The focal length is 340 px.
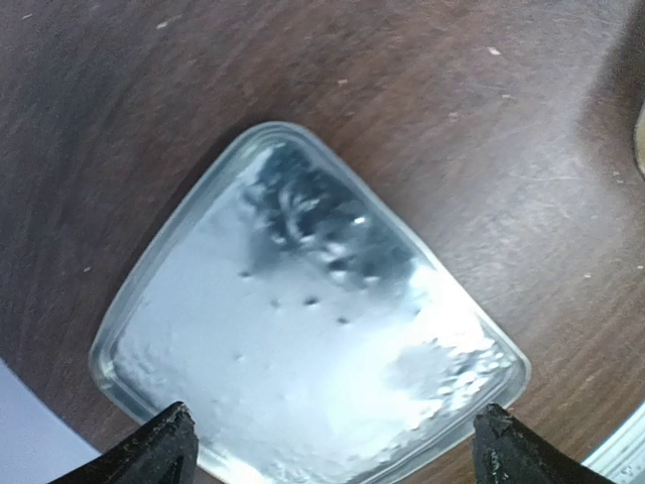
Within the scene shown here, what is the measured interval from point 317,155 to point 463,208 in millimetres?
67

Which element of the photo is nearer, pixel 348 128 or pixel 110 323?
pixel 348 128

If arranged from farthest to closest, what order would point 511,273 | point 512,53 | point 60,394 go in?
point 60,394
point 511,273
point 512,53

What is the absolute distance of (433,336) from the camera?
156 mm

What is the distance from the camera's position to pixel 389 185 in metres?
0.140

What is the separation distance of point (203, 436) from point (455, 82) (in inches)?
9.24

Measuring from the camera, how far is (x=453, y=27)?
12.1 centimetres

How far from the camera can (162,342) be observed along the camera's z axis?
16.0 centimetres

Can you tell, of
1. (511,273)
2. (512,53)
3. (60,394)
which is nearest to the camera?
(512,53)

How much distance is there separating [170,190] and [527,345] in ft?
0.652

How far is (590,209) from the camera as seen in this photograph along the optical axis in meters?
0.141

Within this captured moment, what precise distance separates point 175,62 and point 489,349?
206mm

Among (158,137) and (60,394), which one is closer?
(158,137)

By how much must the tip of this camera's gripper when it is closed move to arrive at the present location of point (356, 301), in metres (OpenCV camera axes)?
(0.010, -0.030, 0.059)

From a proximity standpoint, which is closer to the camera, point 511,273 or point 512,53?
point 512,53

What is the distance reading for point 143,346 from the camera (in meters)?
0.161

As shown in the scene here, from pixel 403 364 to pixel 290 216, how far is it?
3.57 inches

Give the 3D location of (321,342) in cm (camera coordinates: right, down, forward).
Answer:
(-0.4, 4.3, 15.8)

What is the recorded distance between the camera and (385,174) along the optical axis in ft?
0.457

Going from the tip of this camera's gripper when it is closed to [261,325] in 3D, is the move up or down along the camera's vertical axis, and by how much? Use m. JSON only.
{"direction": "up", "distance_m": 0.018}

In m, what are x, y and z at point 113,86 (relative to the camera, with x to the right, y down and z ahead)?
(-0.106, -0.080, 0.128)

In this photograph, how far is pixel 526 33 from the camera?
119 millimetres

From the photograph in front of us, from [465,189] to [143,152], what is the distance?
0.484 ft

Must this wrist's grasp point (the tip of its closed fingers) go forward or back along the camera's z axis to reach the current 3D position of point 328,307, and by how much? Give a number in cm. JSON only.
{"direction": "forward", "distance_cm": 6.0}

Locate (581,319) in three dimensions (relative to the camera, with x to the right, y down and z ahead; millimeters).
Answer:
(144, 38, 157)

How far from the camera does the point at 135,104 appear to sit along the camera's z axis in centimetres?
13.1

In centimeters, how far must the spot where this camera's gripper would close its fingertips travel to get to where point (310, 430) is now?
9.5
